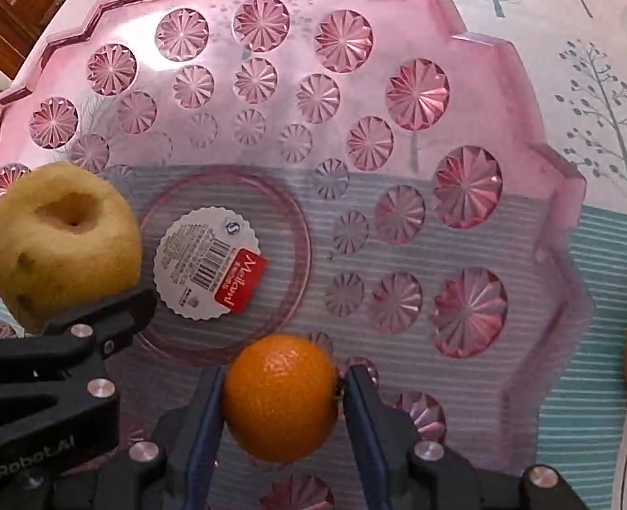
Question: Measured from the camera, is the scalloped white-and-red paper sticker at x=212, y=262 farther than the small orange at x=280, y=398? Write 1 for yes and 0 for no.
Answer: 1

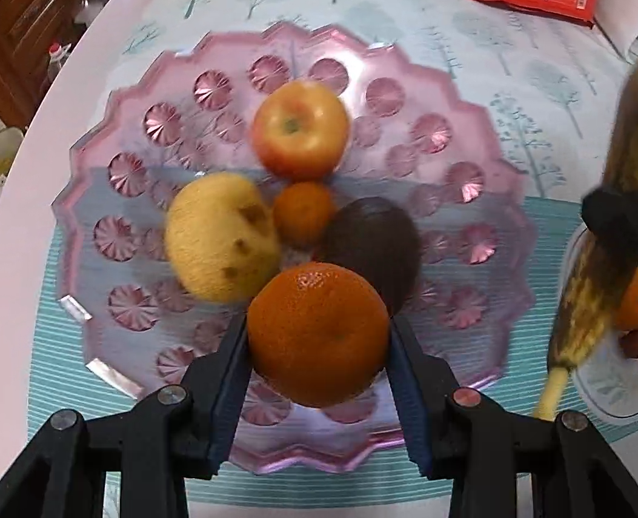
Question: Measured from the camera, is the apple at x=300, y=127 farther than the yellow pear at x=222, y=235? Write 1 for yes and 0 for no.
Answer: 1

